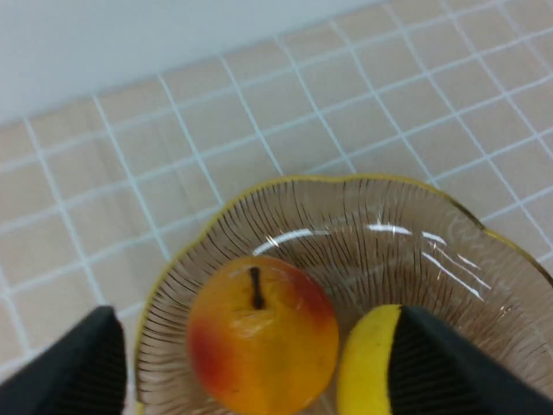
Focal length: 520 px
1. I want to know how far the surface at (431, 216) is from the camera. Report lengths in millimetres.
Depth: 324 mm.
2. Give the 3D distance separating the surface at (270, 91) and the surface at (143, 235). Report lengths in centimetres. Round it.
14 cm
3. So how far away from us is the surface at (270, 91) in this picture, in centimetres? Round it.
It's roughly 38 cm from the lens.
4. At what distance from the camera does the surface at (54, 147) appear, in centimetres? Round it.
Close to 34 cm.
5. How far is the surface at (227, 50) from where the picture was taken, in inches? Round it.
Around 15 in.
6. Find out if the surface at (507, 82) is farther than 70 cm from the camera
No.
